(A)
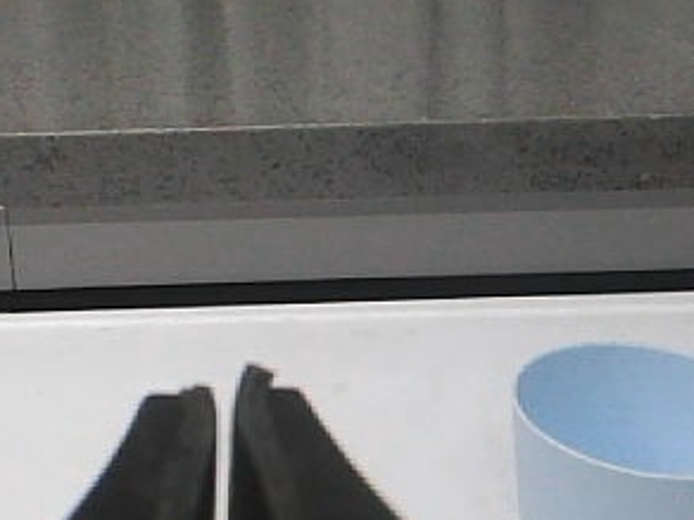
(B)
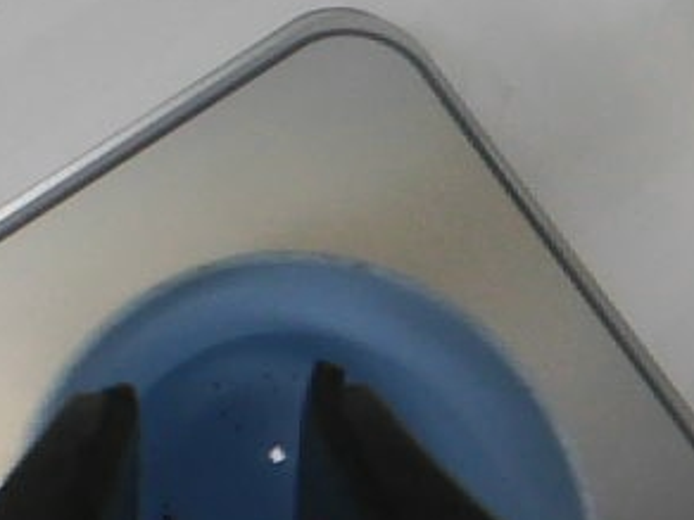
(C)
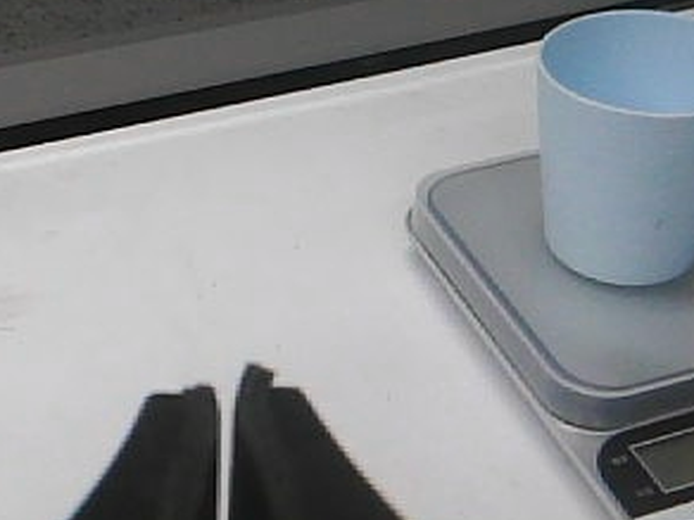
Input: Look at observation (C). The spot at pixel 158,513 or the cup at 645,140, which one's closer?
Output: the spot at pixel 158,513
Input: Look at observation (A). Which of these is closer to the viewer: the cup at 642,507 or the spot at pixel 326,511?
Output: the spot at pixel 326,511
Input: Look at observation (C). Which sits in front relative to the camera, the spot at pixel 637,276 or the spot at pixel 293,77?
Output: the spot at pixel 637,276
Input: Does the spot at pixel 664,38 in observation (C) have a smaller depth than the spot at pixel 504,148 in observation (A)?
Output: yes
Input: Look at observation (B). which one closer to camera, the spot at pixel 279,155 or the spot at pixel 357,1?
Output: the spot at pixel 279,155
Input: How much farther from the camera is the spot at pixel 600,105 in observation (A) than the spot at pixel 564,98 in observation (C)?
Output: 185 millimetres
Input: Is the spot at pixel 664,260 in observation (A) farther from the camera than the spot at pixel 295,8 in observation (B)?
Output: yes
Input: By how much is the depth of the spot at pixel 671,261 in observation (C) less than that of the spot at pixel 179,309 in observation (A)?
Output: 141 millimetres
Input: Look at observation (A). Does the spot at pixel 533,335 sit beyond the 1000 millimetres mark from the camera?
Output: no
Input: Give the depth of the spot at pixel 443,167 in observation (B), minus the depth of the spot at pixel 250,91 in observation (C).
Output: -398 millimetres
